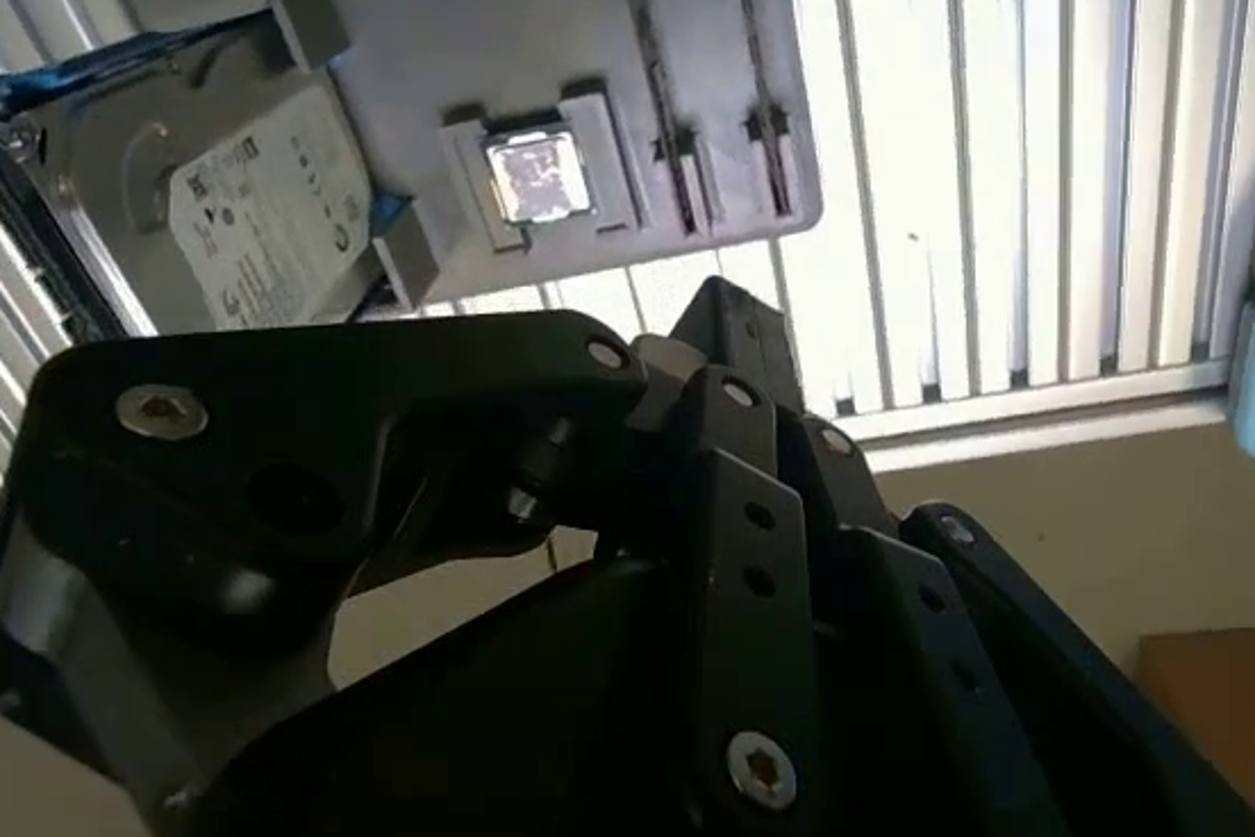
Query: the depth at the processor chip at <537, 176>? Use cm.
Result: 34.1 cm
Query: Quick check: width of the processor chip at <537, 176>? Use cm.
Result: 3.5 cm
